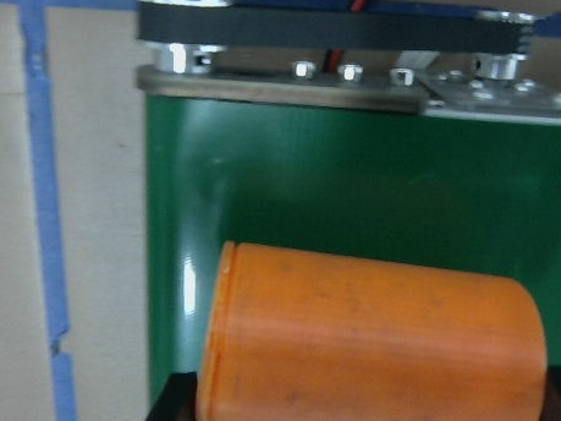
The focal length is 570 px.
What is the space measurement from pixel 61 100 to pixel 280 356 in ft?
0.477

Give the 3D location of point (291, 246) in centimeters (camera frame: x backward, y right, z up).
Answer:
(-17.3, 0.3, -1.1)

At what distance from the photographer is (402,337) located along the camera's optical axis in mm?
142

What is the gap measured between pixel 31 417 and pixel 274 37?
0.766 ft

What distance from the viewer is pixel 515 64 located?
181 mm

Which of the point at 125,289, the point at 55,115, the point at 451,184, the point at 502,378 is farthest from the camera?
the point at 125,289

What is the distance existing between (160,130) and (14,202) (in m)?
0.116

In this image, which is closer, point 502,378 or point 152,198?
point 502,378

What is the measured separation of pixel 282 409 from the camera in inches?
5.64

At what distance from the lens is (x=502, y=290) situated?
0.154 metres

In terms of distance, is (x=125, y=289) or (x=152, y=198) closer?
(x=152, y=198)

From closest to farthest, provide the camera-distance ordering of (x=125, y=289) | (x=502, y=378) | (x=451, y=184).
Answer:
(x=502, y=378)
(x=451, y=184)
(x=125, y=289)

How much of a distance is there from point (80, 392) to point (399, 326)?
7.72 inches

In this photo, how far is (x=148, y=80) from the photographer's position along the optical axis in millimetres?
156

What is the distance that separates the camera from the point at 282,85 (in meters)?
0.154

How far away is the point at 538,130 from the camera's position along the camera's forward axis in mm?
158

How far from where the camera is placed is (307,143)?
160 mm

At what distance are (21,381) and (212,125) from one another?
0.626ft

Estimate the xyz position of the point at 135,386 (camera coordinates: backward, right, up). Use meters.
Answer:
(-0.281, -0.069, -0.084)

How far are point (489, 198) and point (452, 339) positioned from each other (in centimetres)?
4.7

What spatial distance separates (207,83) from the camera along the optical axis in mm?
154

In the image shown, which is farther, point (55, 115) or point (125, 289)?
point (125, 289)

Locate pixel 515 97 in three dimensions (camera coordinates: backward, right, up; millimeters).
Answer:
(-169, 72, 35)
